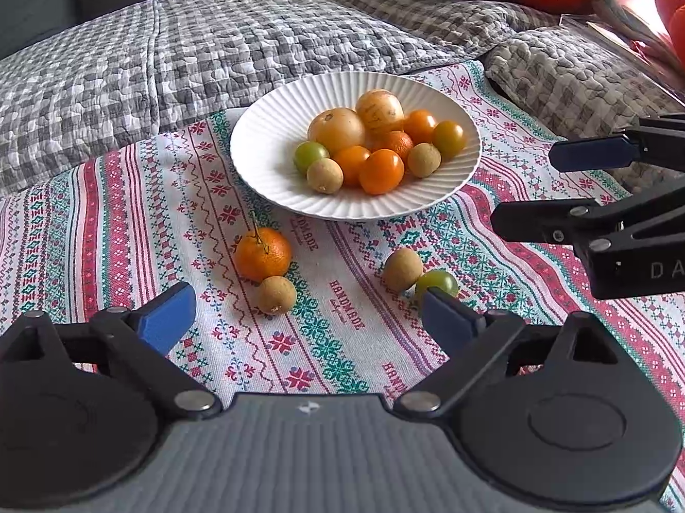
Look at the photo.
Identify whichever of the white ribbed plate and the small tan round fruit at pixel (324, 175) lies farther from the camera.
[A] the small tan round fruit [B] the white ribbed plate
[B]
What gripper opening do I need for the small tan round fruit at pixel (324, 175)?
2.7cm
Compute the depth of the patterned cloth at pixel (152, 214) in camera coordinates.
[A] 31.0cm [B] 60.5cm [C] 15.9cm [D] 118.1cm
[A]
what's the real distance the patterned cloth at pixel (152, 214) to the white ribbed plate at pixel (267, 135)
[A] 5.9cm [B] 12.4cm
[B]
